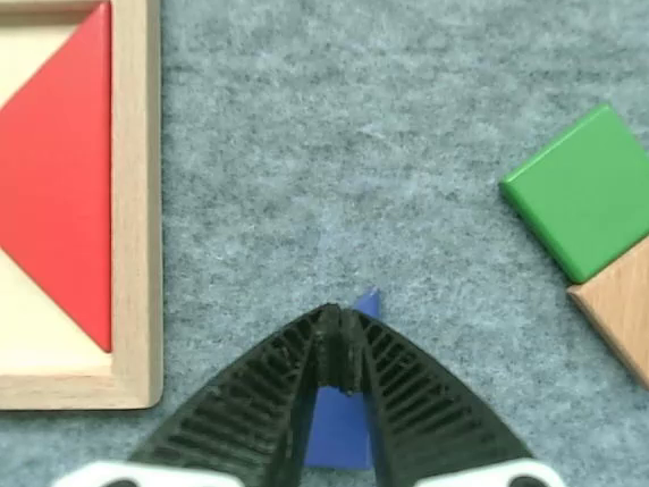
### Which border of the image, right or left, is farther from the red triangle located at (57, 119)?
right

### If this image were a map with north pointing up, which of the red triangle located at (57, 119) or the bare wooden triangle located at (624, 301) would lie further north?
the red triangle

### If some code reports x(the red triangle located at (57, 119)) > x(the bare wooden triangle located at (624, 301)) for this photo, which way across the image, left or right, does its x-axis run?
left

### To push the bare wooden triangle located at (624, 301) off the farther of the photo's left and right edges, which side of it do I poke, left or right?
right

